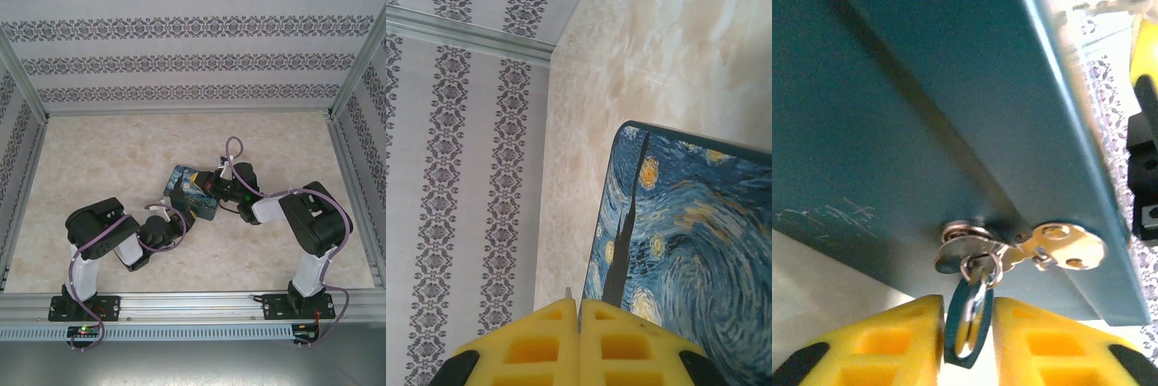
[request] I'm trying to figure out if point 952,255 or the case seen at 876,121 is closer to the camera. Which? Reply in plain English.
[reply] Weighing point 952,255 against the case seen at 876,121 for camera distance, the nearer is the case seen at 876,121.
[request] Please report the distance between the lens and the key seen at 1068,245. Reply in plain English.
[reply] The photo places the key seen at 1068,245 at a depth of 6.4 cm.
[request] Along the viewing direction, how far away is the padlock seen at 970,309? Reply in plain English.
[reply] In camera coordinates, the padlock seen at 970,309 has a depth of 7.2 cm.
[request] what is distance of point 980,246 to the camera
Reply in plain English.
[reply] From the lens, point 980,246 is about 7.0 cm away.
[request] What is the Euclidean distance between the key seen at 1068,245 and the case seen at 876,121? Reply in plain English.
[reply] In the real scene, the key seen at 1068,245 and the case seen at 876,121 are separated by 4.4 cm, point to point.
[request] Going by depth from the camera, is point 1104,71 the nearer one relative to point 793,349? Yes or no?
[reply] no
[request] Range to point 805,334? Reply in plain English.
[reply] The distance from the camera to point 805,334 is 7.9 cm.
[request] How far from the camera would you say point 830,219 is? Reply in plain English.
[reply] The depth of point 830,219 is 7.4 cm.
